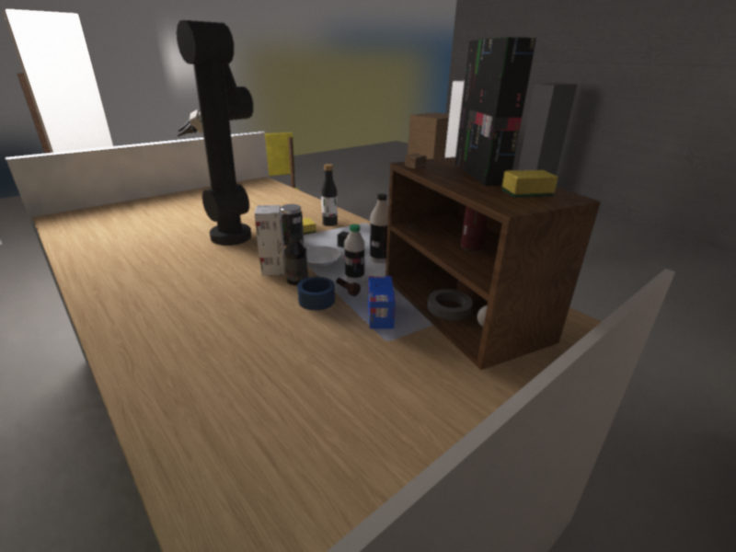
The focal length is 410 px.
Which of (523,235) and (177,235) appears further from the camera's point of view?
(177,235)

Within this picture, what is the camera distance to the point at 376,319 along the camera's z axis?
0.994 metres

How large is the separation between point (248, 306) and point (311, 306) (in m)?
0.169

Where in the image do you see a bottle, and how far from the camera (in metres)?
(295, 260), 1.153 metres

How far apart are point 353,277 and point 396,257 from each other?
137 mm

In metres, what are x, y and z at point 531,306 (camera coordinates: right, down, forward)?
(0.342, 0.065, 0.860)

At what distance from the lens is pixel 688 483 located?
58.04 inches

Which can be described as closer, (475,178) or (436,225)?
(475,178)

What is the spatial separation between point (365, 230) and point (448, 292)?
1.875ft

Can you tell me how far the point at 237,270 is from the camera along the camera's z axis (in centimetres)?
127.0

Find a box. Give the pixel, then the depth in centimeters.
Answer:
[493, 106], 83.2 centimeters

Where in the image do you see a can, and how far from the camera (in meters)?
[474, 230], 0.960 meters

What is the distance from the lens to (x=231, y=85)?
1327mm

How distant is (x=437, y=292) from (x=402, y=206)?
0.829ft

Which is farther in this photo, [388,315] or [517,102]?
[388,315]

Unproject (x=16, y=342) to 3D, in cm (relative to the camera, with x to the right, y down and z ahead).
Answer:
(-180.9, 34.3, 211.1)

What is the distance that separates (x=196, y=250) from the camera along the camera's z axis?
4.554ft

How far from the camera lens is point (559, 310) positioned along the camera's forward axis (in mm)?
912

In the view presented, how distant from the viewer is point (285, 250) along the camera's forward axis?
115.7cm

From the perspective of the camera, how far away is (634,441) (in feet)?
5.361
